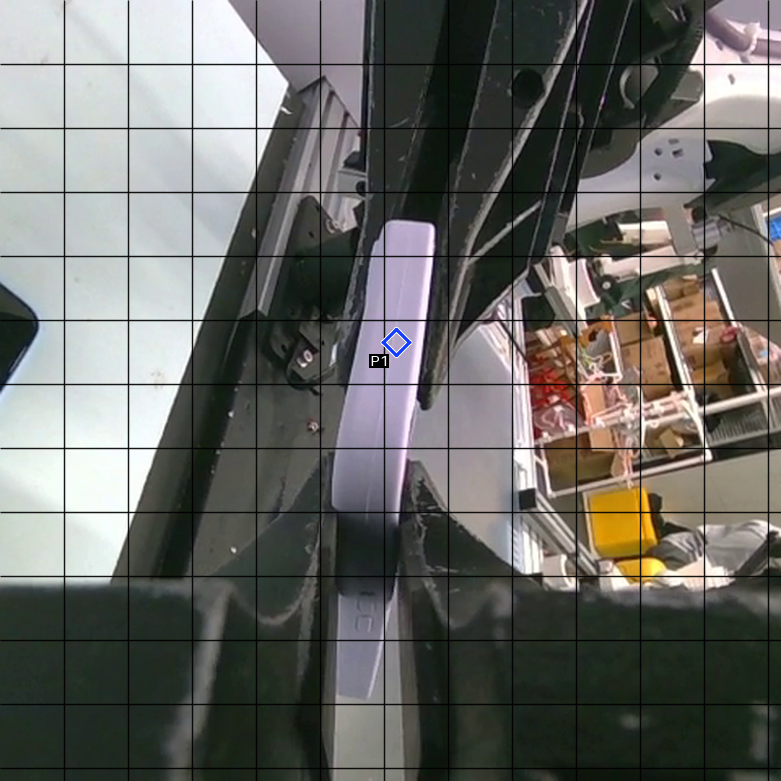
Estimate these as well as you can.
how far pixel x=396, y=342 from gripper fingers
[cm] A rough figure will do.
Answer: about 4 centimeters
